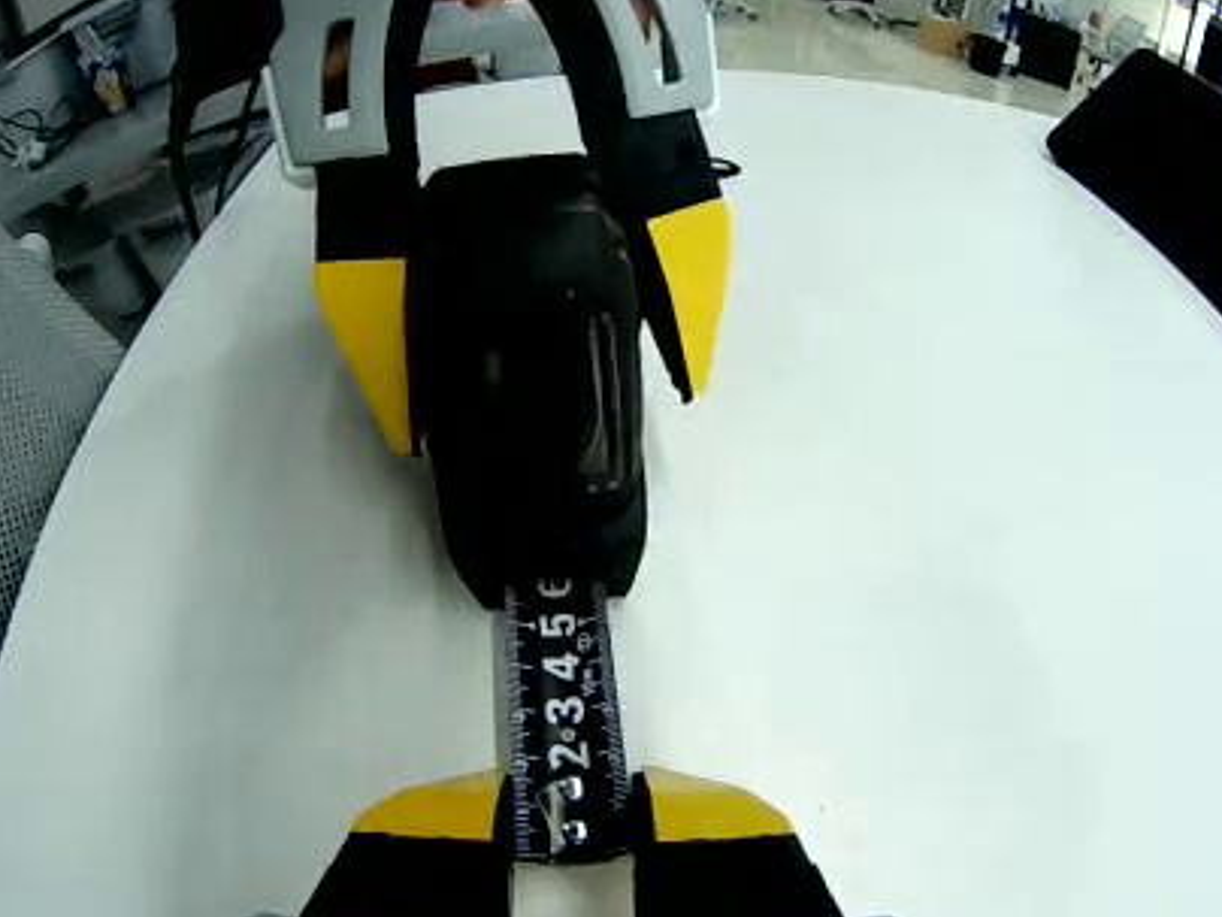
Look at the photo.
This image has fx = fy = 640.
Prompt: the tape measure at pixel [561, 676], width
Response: Somewhere near 2.2cm.

